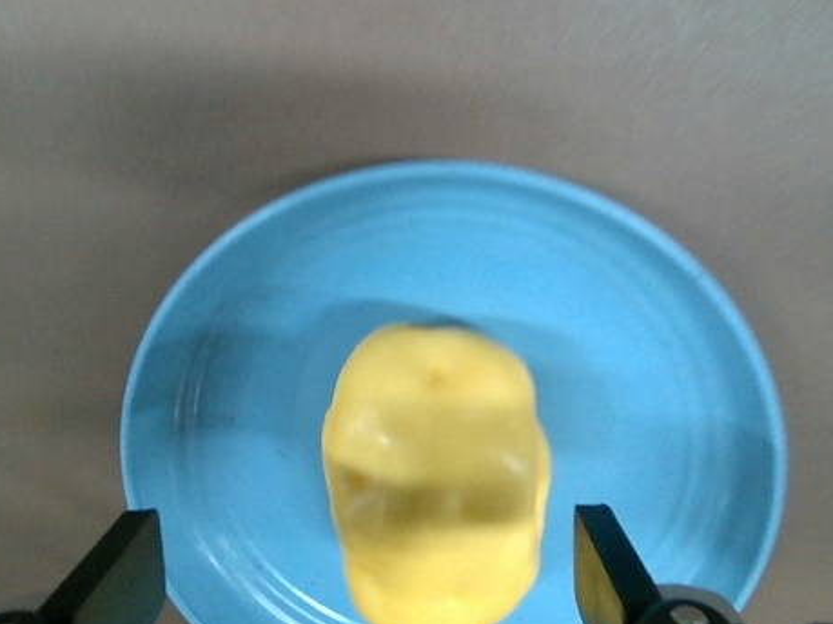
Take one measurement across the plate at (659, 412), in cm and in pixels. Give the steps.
Actual size ≈ 19.6 cm
Edge pixels: (122, 434), (783, 434)
Size in pixels = 783 - 122 = 661 px
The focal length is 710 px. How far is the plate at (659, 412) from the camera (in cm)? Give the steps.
Distance = focal length × actual size / size in pixels = 710 × 19.6 / 661 = 21.1 cm
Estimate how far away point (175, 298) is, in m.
0.204
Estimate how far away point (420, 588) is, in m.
0.181
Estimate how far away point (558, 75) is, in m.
0.199
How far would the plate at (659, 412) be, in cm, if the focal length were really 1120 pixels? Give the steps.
Distance = focal length × actual size / size in pixels = 1120 × 19.6 / 661 = 33.2 cm
